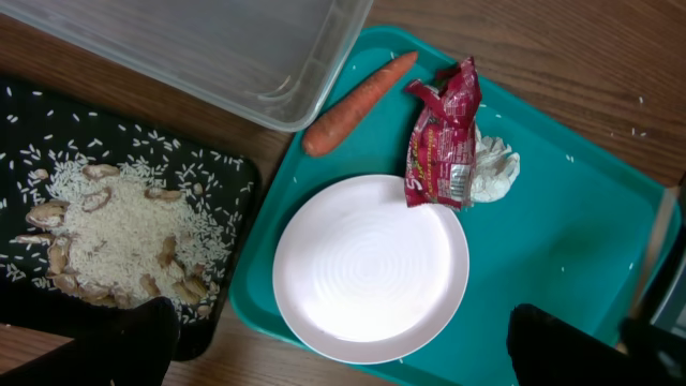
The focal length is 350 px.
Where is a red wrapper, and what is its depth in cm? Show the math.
Pixel: (442, 151)
Edge pixels: (443, 71), (443, 204)
Size in the image = 204 − 71 = 133 px
Physical size ≈ 12.0 cm
Distance = focal length × physical size ÷ size in the image = 350 × 12.0 ÷ 133 = 31.6 cm
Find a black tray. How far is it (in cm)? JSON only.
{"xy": [36, 309], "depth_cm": 29.5}
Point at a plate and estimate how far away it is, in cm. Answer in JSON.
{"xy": [372, 258], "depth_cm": 33.6}
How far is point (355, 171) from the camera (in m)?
0.327
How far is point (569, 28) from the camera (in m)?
0.339
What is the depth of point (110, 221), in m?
0.297
